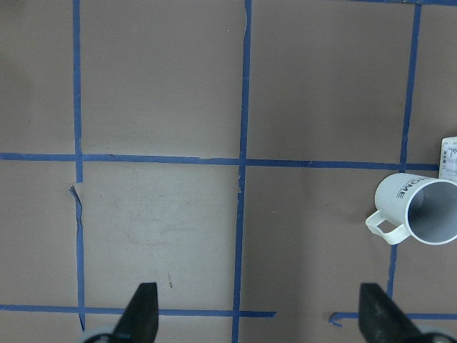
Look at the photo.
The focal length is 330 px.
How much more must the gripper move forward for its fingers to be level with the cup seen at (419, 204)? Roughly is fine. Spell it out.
Thirty-four centimetres

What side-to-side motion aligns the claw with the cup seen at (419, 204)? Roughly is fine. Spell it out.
Twenty-seven centimetres to the right

